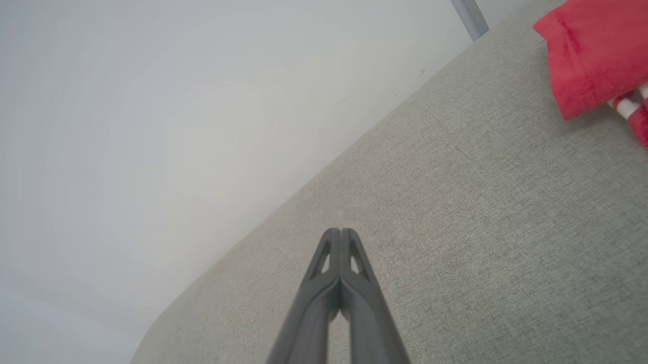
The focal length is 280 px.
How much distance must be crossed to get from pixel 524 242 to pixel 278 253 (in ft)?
0.861

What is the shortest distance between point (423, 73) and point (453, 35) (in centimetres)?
8.1

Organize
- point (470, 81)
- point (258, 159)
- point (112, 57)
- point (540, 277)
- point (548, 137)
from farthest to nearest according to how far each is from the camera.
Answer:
point (258, 159) → point (112, 57) → point (470, 81) → point (548, 137) → point (540, 277)

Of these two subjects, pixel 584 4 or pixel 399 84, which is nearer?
pixel 584 4

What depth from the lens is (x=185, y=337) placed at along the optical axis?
39.2 cm

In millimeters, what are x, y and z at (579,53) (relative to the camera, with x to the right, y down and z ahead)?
(164, -83, 170)

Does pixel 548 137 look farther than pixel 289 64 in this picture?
No

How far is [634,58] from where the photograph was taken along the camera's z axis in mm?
137

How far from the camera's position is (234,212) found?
0.698m

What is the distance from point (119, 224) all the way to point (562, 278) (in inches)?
32.69

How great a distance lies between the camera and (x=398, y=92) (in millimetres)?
561

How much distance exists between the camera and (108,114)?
54.0 centimetres

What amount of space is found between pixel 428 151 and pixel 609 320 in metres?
0.183

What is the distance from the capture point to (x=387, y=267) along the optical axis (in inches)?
8.47

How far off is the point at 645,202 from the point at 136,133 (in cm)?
70.8

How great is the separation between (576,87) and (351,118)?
44.6 centimetres

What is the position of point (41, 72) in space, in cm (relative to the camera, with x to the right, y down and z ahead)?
(-45.2, -17.6, 45.3)

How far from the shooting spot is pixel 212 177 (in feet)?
2.121

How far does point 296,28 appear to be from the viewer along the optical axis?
19.87 inches

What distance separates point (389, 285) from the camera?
205 mm

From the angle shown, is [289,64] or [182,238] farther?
[182,238]

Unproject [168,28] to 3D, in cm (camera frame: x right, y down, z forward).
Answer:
(-25.8, -25.6, 47.8)

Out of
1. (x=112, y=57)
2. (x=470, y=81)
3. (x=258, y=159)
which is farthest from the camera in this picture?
(x=258, y=159)
